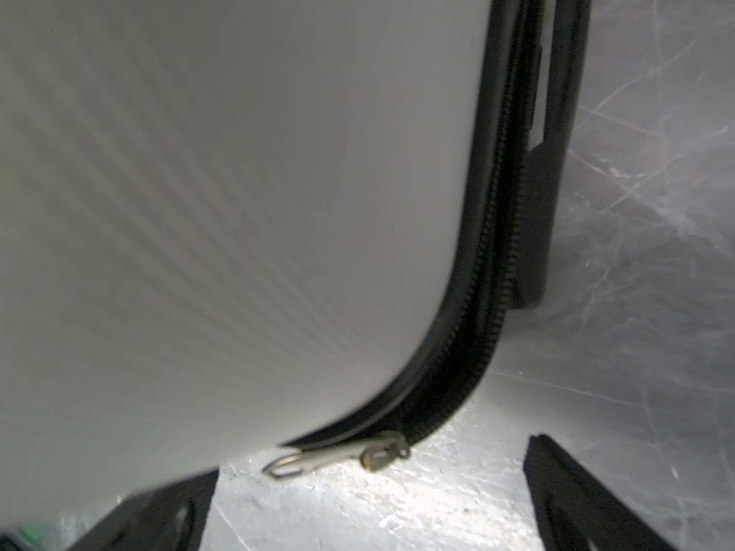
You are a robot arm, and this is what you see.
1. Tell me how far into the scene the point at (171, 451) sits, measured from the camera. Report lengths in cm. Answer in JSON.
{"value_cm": 7.1}
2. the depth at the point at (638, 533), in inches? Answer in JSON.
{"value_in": 2.4}
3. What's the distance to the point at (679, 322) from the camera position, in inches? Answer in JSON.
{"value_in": 5.8}
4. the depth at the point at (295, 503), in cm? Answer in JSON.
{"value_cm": 21.5}
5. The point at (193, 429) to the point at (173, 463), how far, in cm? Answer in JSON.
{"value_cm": 1.0}
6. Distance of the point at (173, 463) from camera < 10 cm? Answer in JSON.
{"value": true}
